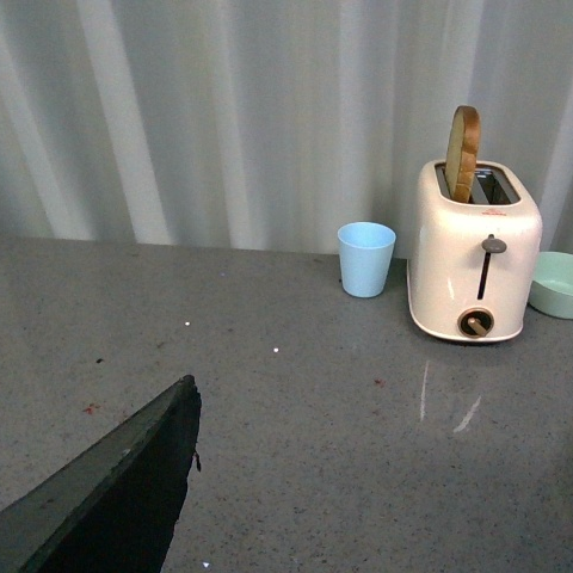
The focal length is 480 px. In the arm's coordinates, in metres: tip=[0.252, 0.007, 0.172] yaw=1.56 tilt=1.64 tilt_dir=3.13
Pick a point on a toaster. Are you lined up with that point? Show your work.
Toaster: pixel (473, 262)
Where the gripper would land if lowered vertically: below the image
Error right in the image ≈ 0.125 m
Error up in the image ≈ 0.387 m
Image right, in the arm's axes = (cos(yaw), sin(yaw)) = (cos(1.56), sin(1.56)) = (0.011, 1.000)
Image up, in the arm's axes = (-sin(yaw), cos(yaw)) = (-1.000, 0.011)
Move = error right × image right + error up × image up = 0.125 × (0.011, 1.000) + 0.387 × (-1.000, 0.011) = (-0.386, 0.129) m
New position = tip + move = (0.252, 0.007) + (-0.386, 0.129) = (-0.134, 0.136) m
Length of the move = √((-0.386)² + 0.129²) = 0.407 m
Lined up (within 0.02 m)? 0.407 ≥ 0.02, so no
